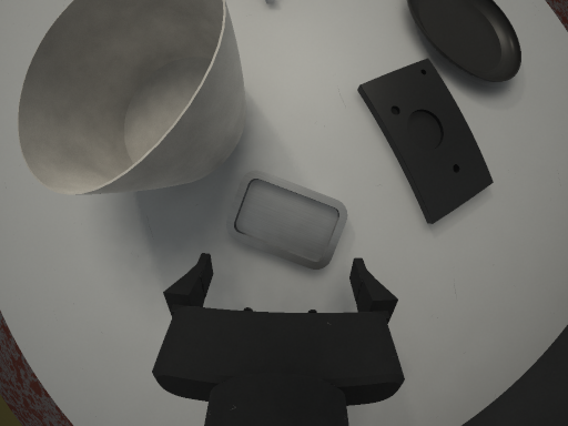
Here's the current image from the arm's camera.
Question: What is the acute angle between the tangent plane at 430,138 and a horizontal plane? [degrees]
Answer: 0

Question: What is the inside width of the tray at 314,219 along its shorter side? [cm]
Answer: 5

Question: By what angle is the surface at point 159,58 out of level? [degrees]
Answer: 82

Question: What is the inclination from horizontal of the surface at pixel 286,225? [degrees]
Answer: 0

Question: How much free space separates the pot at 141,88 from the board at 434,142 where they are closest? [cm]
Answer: 10

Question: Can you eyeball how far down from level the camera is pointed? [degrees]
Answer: 87

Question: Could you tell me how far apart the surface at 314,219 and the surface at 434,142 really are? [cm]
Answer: 13

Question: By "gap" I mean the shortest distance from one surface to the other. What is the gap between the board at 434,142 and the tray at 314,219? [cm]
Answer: 6

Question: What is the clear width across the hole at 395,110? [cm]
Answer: 1

